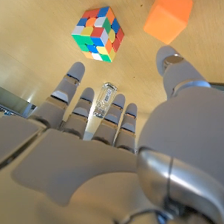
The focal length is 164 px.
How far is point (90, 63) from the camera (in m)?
0.448
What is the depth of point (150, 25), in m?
0.215
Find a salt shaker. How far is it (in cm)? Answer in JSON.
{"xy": [107, 97], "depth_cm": 49.9}
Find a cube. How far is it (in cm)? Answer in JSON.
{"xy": [97, 33], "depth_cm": 25.1}
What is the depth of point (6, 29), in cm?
44.3
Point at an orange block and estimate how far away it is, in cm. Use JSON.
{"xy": [167, 13], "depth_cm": 19.3}
